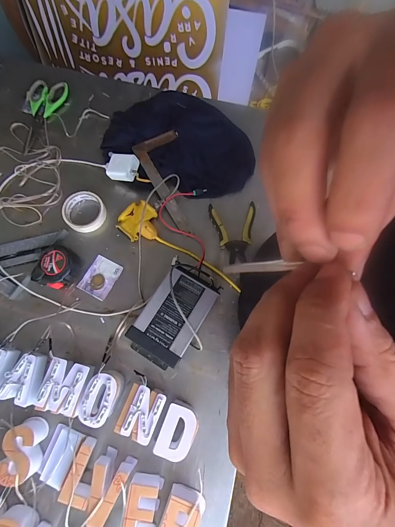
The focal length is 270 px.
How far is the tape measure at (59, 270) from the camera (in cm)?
57.1
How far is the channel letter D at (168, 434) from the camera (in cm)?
48.7
